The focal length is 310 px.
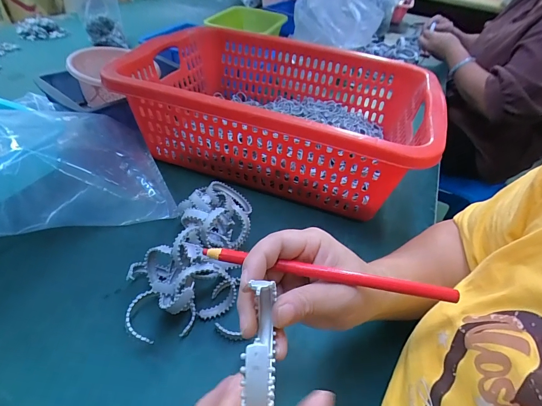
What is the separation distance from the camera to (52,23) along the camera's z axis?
943 mm

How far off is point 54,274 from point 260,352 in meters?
0.33

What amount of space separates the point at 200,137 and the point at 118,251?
0.19m

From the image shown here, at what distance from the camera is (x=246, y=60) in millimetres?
620

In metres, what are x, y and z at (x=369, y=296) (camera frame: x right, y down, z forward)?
(0.066, 0.063, 0.207)

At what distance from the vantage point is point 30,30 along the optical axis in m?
0.90

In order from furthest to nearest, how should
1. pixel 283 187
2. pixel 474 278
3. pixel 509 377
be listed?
pixel 283 187 → pixel 474 278 → pixel 509 377

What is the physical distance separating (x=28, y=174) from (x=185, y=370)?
0.930 feet

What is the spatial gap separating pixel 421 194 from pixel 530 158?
0.60m

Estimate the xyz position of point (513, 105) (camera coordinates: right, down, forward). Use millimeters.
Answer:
(536, -216, 686)

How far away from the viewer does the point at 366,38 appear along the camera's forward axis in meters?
0.60

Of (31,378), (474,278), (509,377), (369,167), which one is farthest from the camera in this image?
(369,167)

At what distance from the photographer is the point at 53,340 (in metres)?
0.31

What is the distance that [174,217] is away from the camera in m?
0.43

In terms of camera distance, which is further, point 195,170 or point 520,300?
point 195,170

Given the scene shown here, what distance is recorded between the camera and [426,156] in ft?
1.09

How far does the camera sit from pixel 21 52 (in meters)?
0.84

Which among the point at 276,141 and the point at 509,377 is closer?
the point at 509,377

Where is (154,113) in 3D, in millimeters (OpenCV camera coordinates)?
(-169, -130, 450)

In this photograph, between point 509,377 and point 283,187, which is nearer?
point 509,377

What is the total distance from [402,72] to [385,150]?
0.24 metres

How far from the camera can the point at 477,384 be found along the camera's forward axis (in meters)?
0.17

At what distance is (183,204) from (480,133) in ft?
2.57
